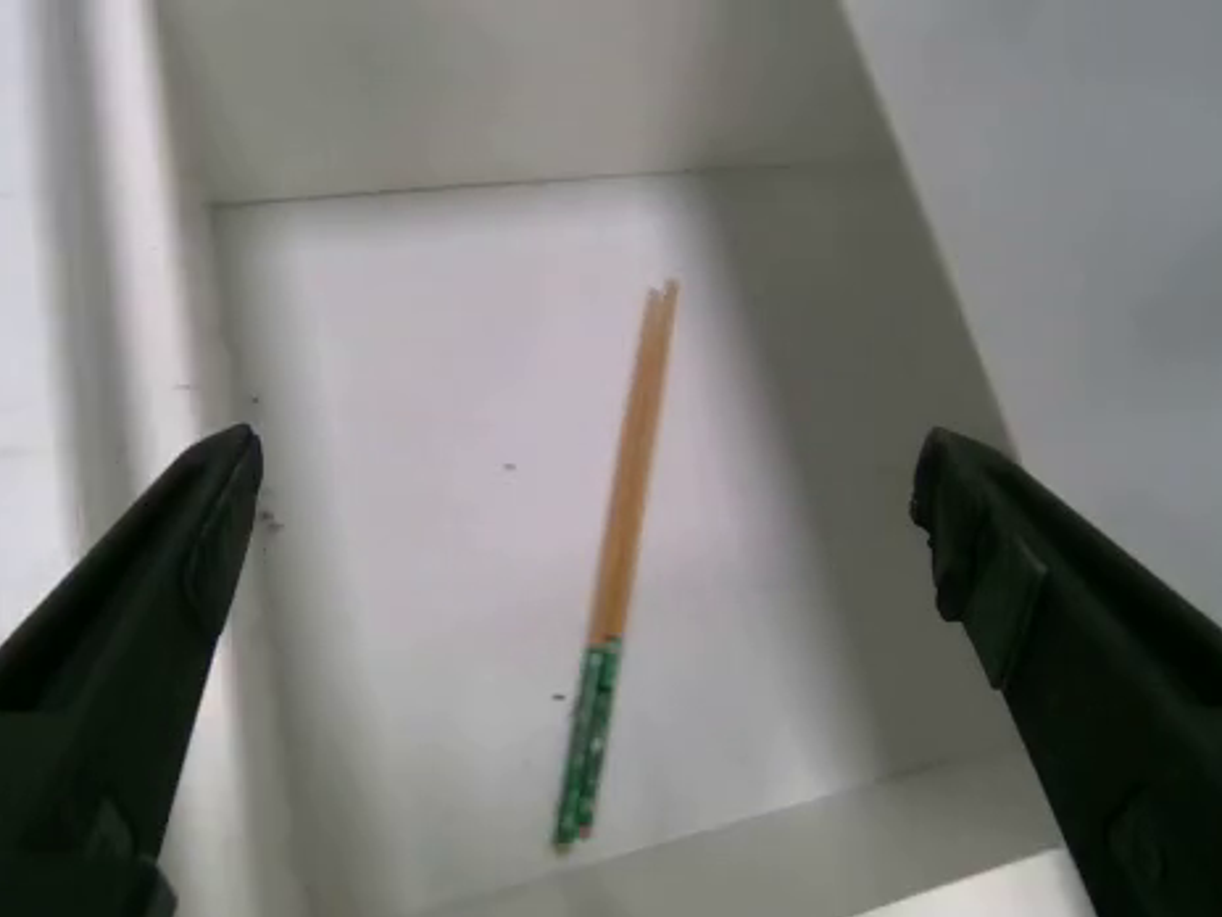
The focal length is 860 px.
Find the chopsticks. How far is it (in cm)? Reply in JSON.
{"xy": [614, 570], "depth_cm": 32.1}
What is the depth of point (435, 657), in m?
0.307
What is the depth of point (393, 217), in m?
0.348
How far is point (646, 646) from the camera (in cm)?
31.8
